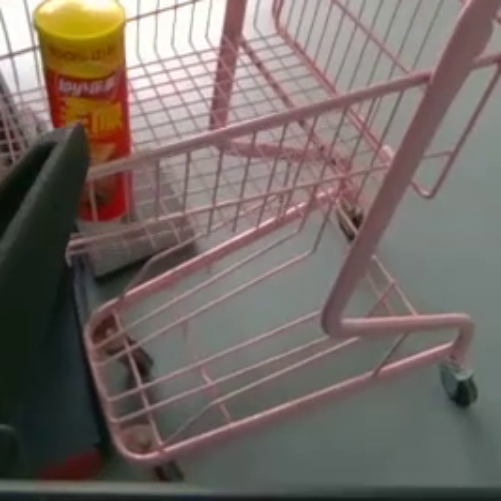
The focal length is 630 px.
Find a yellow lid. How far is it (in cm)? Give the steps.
Pixel: (74, 15)
Edge pixels: (34, 17), (126, 17)
Size in pixels = 126 - 34 = 92 px
True size ≈ 6.9 cm
Depth = focal length · true size / size in pixels = 630 · 6.9 / 92 = 47.2 cm
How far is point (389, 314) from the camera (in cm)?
118.6
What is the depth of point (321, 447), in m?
1.02
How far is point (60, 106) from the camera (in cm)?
50.8
